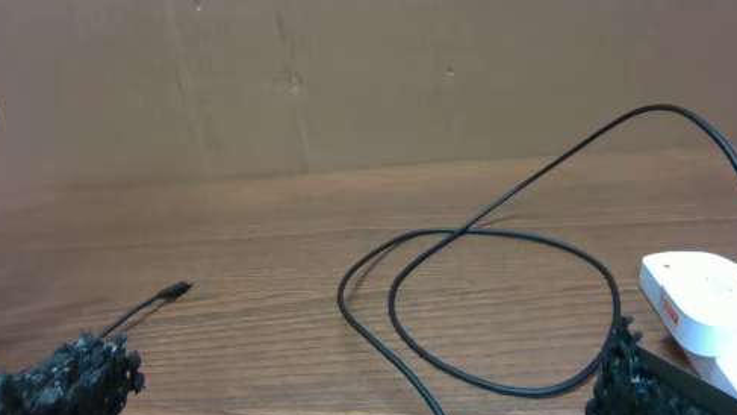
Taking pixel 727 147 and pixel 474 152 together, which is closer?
pixel 727 147

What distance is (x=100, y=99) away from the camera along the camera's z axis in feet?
2.114

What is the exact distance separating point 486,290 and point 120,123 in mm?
534

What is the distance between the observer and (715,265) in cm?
36.2

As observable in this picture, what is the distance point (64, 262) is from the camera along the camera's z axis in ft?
1.720

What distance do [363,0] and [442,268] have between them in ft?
1.061

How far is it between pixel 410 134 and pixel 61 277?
0.420 meters

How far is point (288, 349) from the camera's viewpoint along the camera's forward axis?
0.369 metres

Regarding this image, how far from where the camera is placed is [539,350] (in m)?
0.338

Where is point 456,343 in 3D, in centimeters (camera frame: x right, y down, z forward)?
(6.3, 9.6, 35.5)

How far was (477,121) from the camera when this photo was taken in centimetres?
60.4

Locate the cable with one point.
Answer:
(489, 385)

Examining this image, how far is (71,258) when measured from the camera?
532mm

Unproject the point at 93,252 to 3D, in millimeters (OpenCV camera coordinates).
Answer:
(-302, 49, 536)

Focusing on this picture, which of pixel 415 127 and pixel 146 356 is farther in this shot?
pixel 415 127

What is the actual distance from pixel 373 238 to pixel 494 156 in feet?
0.738

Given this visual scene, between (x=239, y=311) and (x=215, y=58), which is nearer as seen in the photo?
(x=239, y=311)

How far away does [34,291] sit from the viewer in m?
0.483

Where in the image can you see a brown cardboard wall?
[413, 37]
